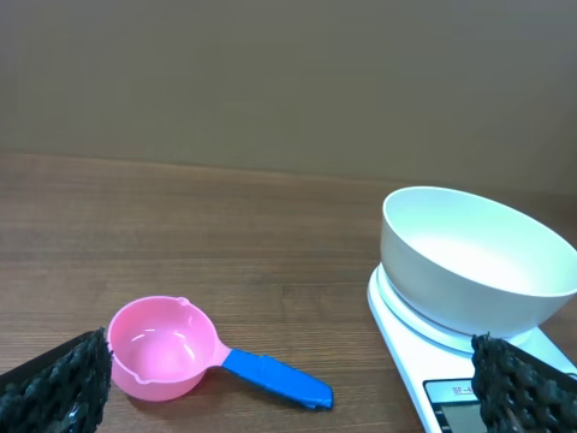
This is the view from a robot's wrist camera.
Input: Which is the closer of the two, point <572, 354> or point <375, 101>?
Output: Point <572, 354>.
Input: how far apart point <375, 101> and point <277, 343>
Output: 41.6 centimeters.
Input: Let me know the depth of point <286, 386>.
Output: 27.1 centimeters.
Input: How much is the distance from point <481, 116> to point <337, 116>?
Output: 24.4 centimeters.
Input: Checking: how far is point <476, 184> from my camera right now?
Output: 69.7 centimeters.
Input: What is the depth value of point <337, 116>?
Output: 60.0 centimeters.
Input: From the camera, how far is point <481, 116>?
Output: 62.8 centimeters.
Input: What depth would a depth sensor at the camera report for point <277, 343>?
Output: 32.4 centimeters.
